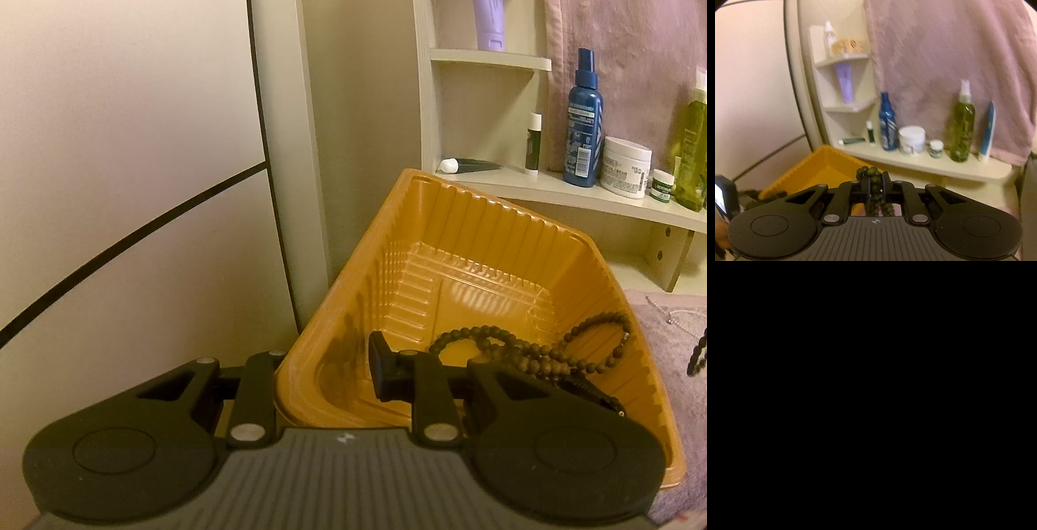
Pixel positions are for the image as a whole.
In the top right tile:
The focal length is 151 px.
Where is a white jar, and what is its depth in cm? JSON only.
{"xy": [912, 142], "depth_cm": 33.9}
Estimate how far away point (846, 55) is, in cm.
29.9
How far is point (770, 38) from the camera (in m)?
0.367
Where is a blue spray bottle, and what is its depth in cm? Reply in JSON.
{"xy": [887, 122], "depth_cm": 36.2}
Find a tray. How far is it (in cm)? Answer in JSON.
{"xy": [811, 170], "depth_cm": 41.2}
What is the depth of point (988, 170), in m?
0.259
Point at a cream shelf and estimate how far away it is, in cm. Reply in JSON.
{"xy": [916, 162], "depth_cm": 33.6}
